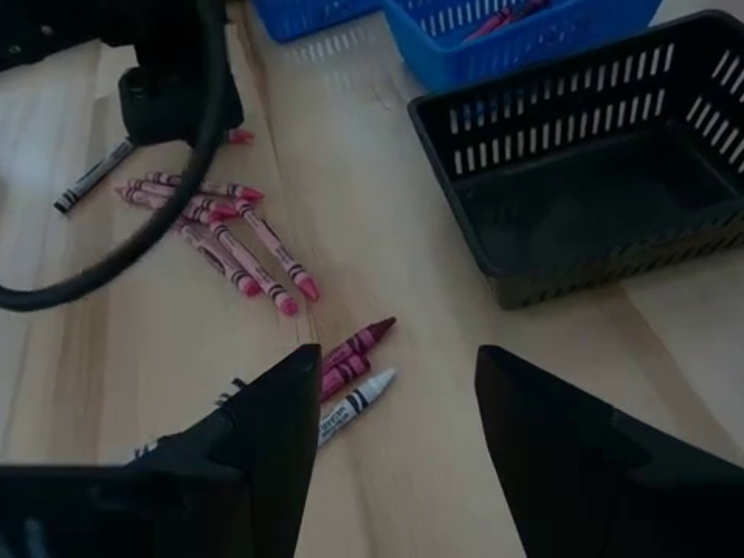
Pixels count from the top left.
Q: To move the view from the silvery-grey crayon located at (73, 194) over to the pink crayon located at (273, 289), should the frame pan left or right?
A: right
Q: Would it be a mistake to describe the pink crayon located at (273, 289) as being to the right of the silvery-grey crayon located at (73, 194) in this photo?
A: no
